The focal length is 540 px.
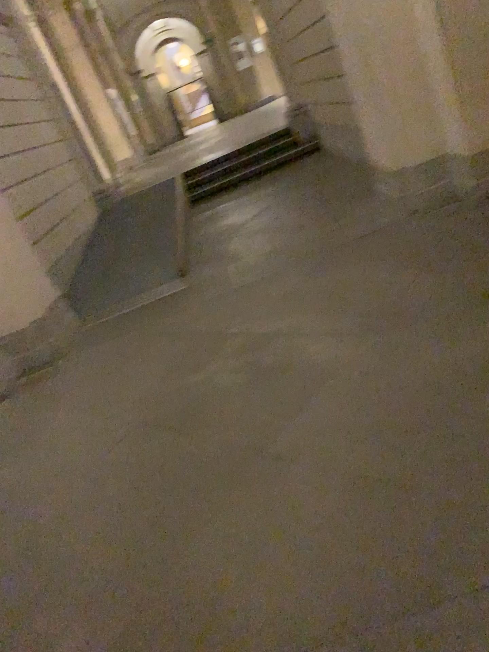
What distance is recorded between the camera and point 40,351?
4.01 metres

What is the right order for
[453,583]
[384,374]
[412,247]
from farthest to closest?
[412,247], [384,374], [453,583]

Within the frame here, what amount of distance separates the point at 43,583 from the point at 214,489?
2.19 ft

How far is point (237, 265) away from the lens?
4348 millimetres

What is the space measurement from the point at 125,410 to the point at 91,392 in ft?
1.53

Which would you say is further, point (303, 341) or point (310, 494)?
point (303, 341)

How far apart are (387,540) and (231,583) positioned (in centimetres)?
47

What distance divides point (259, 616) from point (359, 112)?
3.30 meters

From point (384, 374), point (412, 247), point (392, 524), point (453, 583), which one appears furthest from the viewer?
point (412, 247)

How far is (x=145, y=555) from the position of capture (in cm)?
181

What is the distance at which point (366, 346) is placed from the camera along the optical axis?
2465mm

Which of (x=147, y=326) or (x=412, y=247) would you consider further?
(x=147, y=326)

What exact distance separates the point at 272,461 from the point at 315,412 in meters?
0.29

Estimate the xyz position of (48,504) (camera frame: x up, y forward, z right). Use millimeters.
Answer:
(-796, 2322, -837)

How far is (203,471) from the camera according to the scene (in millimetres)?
2092

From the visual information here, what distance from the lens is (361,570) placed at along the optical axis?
4.75ft

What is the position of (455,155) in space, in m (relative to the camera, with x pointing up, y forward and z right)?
(1.02, 3.38, 1.33)

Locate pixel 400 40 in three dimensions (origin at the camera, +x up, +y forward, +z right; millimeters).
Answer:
(1692, 3287, 953)

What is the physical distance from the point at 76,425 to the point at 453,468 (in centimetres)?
199

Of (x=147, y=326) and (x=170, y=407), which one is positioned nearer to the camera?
(x=170, y=407)

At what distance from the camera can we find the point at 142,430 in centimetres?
257

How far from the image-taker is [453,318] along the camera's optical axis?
94.2 inches

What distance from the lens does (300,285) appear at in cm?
345
